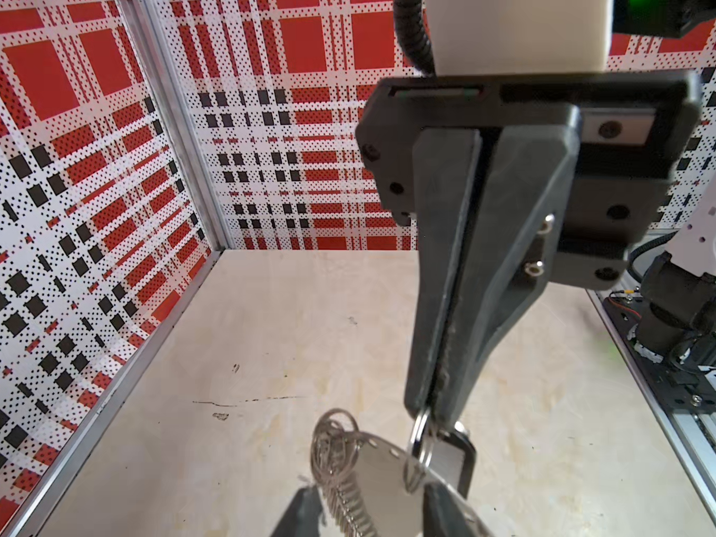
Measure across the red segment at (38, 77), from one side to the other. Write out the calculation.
Physical size ≈ 5.7 cm
Edges: (22, 85), (63, 67)
Size in the image = √((63 − 22)² + (85 − 67)²) = 45 px
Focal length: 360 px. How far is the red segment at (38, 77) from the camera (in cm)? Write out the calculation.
Depth = focal length × physical size / size in the image = 360 × 5.7 / 45 = 45.6 cm
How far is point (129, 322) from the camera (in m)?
0.60
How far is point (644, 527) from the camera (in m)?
0.36
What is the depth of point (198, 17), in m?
0.57
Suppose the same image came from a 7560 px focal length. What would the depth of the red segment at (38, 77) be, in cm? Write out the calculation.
Depth = focal length × physical size / size in the image = 7560 × 5.7 / 45 = 957.6 cm
